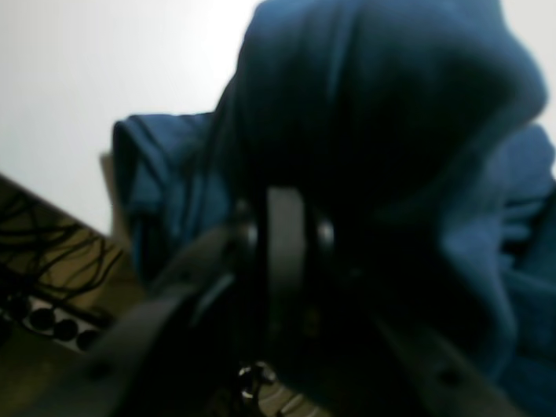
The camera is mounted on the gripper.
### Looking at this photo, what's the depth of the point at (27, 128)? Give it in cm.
13.4 centimetres

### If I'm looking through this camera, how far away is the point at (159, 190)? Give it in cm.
12.8 centimetres

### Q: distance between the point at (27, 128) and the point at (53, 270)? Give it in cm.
70.1 centimetres

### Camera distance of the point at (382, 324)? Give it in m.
0.074 metres

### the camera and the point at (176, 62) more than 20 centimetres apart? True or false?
False

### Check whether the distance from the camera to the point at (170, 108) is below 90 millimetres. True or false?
False

